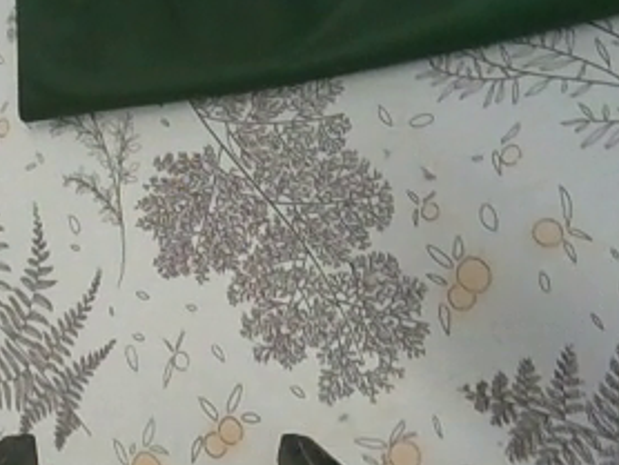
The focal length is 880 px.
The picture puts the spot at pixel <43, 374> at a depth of 33.1 cm.
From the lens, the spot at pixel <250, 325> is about 30.3 cm away.
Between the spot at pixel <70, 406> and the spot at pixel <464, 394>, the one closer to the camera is the spot at pixel <464, 394>.
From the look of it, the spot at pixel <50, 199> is 34.4 cm from the camera.
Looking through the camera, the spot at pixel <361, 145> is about 29.9 cm away.
